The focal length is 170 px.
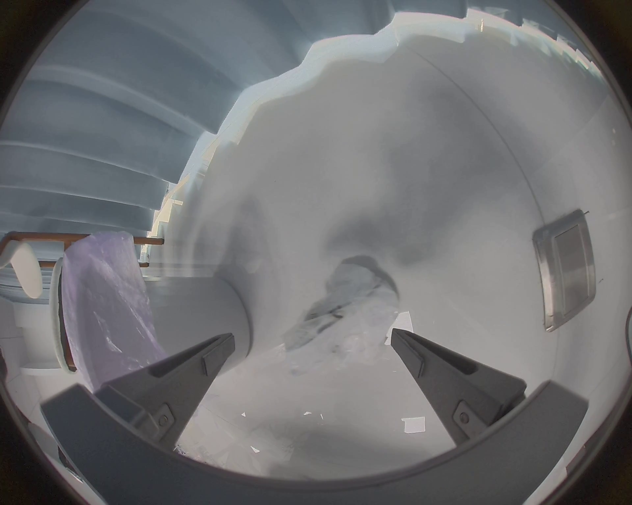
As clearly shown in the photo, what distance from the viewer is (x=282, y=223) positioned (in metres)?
0.240

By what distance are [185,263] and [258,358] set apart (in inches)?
13.55

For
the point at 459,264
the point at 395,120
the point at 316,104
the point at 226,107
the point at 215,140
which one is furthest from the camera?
the point at 215,140

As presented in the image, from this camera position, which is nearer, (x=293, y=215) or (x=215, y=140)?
(x=293, y=215)

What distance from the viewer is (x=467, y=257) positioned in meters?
0.128

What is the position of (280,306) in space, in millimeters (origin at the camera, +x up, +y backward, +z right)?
(-79, -237, -52)

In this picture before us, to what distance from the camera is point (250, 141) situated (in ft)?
0.963

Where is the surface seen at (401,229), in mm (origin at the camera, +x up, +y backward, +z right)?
(23, -160, 87)

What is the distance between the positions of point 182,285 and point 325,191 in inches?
9.81

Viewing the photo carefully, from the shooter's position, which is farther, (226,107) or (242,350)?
(226,107)

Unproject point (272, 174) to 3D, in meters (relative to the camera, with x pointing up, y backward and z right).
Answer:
(0.127, -0.256, -0.071)

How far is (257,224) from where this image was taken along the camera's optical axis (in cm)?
26.9

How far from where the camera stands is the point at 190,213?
0.414m

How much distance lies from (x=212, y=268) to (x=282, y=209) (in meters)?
0.217

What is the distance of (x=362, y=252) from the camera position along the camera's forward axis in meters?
0.181

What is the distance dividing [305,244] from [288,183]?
95 millimetres

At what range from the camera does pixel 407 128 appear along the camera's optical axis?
6.14 inches

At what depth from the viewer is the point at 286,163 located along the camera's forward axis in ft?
0.791

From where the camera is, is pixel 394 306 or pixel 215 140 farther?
pixel 215 140

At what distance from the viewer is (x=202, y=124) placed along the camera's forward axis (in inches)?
11.24

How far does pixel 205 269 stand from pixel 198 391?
356 mm

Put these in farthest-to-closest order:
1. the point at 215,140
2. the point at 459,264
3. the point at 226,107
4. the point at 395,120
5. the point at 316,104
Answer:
the point at 215,140, the point at 226,107, the point at 316,104, the point at 395,120, the point at 459,264

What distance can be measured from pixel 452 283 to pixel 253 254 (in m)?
0.271
